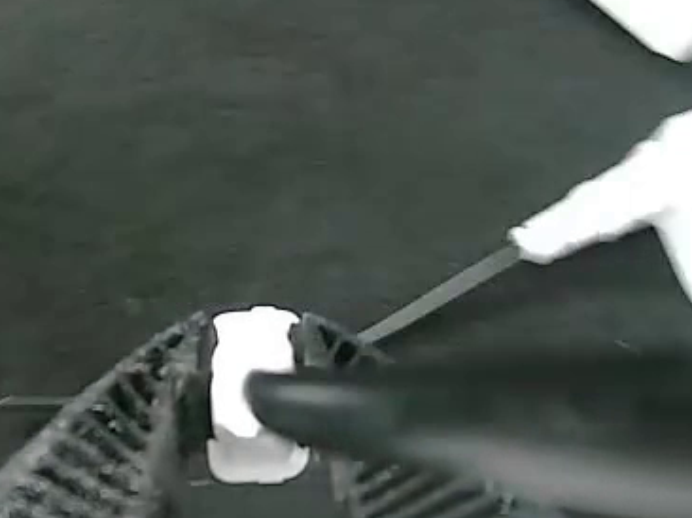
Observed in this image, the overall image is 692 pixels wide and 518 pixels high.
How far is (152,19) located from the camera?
0.232 m

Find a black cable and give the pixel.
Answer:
(630, 422)

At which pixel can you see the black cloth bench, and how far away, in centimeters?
(4, 72), 22.5 centimeters

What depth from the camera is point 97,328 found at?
0.667 ft

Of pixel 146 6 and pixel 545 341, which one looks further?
pixel 146 6

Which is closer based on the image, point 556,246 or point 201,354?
point 201,354

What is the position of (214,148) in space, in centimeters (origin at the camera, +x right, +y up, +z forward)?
(-3.4, 2.9, 22.0)

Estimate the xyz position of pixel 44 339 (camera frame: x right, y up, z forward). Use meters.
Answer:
(-0.071, -0.019, 0.202)

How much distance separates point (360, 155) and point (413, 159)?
0.014m

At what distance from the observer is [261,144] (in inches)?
8.68

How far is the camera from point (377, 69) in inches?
9.02

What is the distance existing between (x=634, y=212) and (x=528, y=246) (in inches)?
0.97

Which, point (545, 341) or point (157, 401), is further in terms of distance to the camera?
point (545, 341)

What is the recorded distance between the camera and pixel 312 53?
0.230 meters

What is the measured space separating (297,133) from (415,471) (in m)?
0.139

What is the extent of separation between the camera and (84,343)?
202mm

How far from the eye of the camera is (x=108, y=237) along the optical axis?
211 millimetres

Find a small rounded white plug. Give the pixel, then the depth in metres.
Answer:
(233, 367), 0.121 metres

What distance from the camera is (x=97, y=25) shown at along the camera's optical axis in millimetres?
231

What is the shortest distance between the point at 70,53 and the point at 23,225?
1.97 inches
